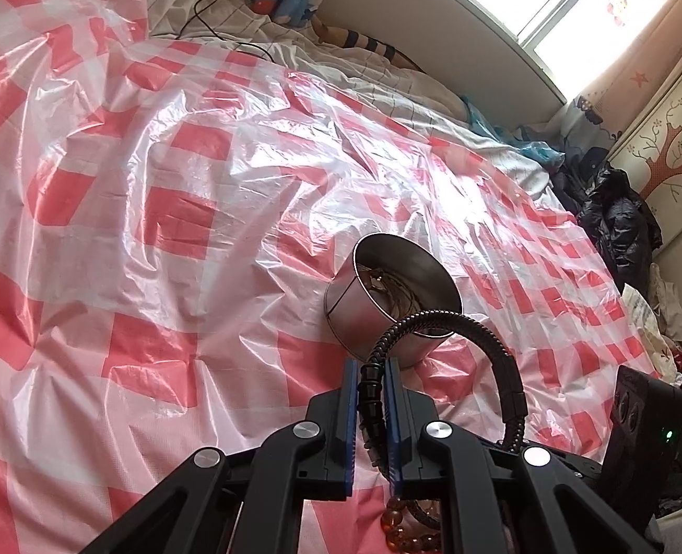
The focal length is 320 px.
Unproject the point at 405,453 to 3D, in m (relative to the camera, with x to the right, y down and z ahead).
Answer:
(0.015, 0.042, 0.067)

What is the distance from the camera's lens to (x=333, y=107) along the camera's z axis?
527mm

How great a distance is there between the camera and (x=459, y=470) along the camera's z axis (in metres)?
0.055

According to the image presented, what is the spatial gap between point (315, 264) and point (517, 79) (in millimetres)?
1336

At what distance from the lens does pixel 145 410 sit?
12.8 cm

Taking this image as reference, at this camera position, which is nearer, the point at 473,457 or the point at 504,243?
the point at 473,457

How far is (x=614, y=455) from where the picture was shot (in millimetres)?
112

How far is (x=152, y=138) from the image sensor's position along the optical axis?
0.767ft

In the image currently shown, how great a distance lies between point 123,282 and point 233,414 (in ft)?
0.339

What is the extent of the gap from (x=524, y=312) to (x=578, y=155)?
1.198 m

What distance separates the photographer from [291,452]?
0.216 ft

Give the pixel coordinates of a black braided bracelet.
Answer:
[494,349]

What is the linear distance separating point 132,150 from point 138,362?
17.5cm

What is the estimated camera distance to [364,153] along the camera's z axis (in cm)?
46.2

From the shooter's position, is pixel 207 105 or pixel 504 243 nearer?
pixel 207 105

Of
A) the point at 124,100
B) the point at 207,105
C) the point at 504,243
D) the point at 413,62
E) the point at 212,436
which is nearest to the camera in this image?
the point at 212,436

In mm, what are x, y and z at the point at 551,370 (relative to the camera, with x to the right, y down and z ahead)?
(273, 122, 343)

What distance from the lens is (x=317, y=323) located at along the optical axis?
22.9cm
